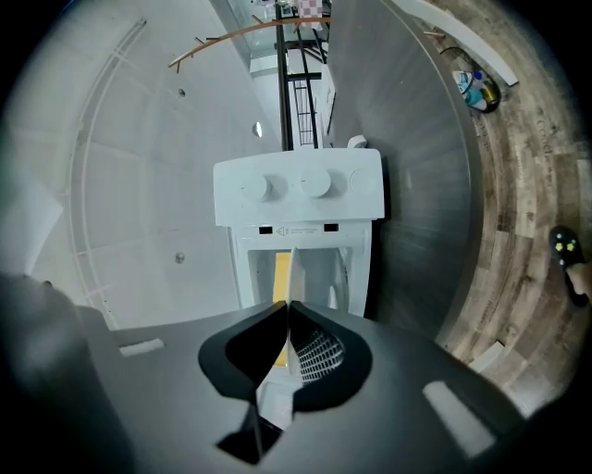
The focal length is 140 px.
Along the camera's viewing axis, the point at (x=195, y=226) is 304.7 centimeters out.
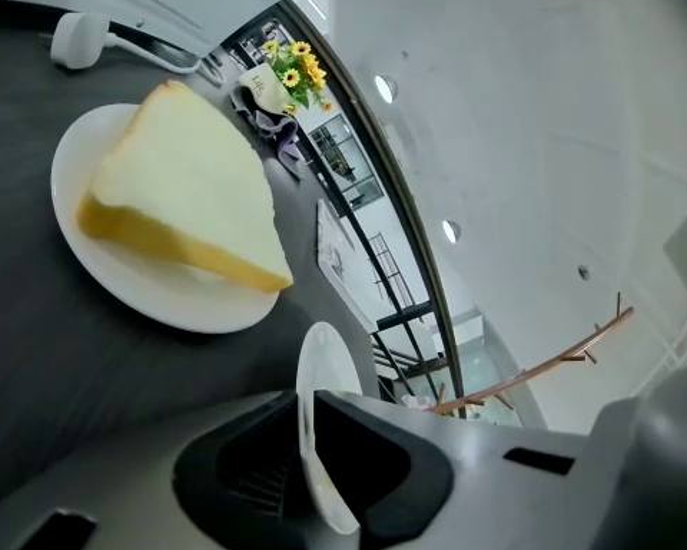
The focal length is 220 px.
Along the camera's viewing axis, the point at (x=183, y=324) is 6.8 centimeters out.
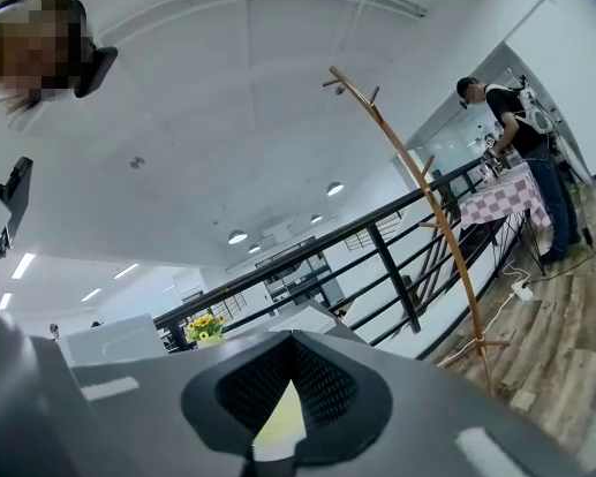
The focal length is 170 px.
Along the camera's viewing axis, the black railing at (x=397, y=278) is 103.8 centimeters out.
